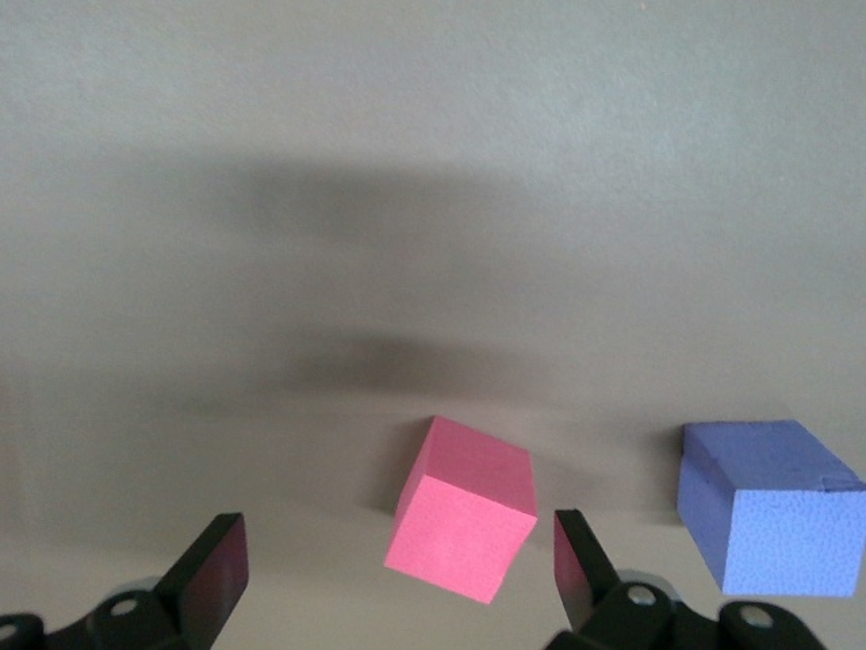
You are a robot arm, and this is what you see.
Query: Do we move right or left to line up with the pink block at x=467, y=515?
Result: Right
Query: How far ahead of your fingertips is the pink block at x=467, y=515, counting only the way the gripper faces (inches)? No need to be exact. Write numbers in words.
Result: Three inches
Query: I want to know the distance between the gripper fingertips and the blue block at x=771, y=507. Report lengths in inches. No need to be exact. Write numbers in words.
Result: Seven inches
